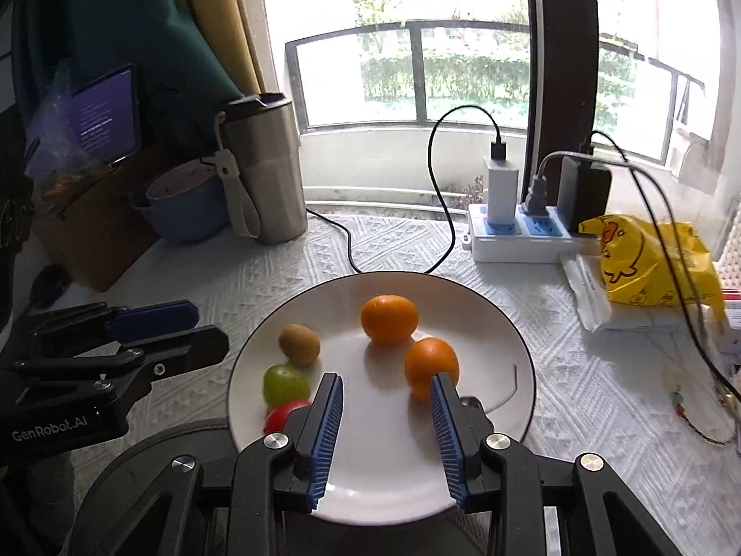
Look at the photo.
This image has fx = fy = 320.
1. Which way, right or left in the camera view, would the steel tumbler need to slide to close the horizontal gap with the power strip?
right
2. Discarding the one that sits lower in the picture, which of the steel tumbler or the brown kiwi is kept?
the steel tumbler
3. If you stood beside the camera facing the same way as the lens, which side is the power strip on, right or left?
right
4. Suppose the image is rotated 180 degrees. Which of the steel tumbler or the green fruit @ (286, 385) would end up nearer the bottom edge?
the steel tumbler
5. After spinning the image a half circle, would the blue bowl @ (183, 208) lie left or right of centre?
right
